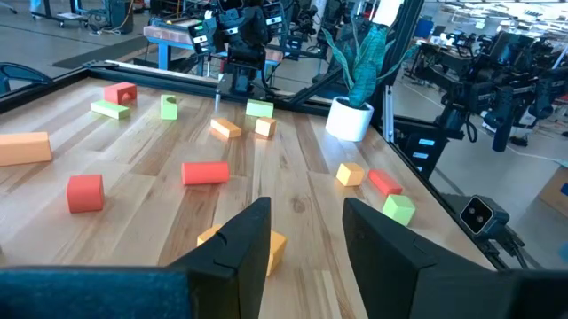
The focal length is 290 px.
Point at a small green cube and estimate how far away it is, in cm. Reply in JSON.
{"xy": [169, 112], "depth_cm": 56.7}
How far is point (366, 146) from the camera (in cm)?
64.6
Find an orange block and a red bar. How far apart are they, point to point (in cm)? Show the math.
Orange block: pixel (24, 146), depth ≈ 35.5 cm
Red bar: pixel (200, 173), depth ≈ 38.9 cm
Difference in the image plane ≈ 21.3 cm
Depth difference = 38.9 - 35.5 = 3.4 cm
Total distance = √(difference in the image plane² + depth difference²) = √(21.3² + 3.4²) = 21.6 cm
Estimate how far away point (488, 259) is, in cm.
38.0
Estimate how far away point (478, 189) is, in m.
2.669
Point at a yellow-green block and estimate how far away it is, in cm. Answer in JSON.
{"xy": [399, 208], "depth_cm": 39.8}
